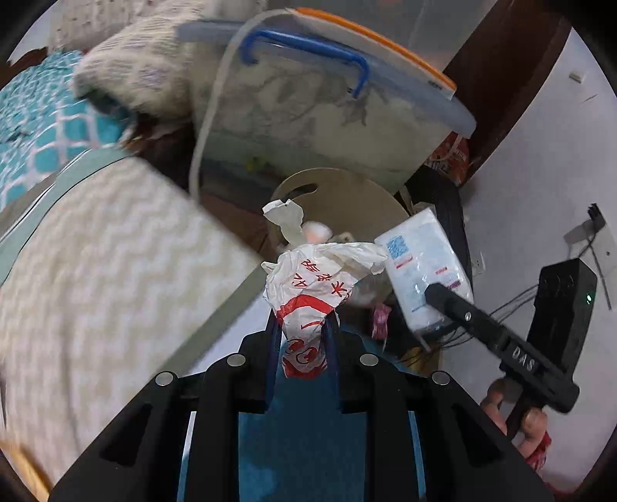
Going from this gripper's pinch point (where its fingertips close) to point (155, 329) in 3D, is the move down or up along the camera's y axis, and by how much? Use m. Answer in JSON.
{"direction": "down", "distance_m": 0.024}

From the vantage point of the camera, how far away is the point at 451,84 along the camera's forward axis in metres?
0.205

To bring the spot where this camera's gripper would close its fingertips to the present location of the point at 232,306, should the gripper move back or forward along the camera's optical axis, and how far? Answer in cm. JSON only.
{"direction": "forward", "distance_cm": 6.4}

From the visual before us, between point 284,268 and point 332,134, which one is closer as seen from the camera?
point 284,268

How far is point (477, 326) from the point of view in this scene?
0.421 ft

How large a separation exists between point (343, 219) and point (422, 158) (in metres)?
0.167

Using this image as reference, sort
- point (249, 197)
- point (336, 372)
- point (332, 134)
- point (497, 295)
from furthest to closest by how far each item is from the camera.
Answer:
point (497, 295) > point (249, 197) > point (332, 134) > point (336, 372)

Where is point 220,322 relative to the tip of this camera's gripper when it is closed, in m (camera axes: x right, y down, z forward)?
(-0.068, 0.017, 0.055)

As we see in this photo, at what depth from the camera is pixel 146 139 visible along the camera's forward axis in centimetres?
34.7

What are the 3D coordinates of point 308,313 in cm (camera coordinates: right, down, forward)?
(0.2, 2.3, 10.0)

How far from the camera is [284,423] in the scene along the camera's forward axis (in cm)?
15.4

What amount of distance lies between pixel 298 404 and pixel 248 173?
38.6 centimetres

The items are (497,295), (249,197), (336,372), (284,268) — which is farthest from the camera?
(497,295)

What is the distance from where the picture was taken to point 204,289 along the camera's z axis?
19.8 cm

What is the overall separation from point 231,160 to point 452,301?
0.412 m

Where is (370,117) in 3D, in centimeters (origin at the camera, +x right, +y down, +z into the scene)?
(8.9, -18.8, 26.3)

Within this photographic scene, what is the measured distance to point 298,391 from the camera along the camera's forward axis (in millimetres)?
170

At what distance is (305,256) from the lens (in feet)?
0.362

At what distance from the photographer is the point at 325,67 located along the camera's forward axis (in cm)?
20.1

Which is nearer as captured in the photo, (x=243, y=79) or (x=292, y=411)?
(x=292, y=411)

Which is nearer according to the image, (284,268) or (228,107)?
(284,268)

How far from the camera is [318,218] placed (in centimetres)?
39.7

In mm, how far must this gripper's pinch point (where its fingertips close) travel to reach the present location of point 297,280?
36

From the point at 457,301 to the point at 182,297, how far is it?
22.6cm

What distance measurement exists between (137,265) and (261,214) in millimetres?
360

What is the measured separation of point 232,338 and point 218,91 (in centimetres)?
27.3

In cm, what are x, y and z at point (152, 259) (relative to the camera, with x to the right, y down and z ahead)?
(-14.7, -0.1, 19.9)
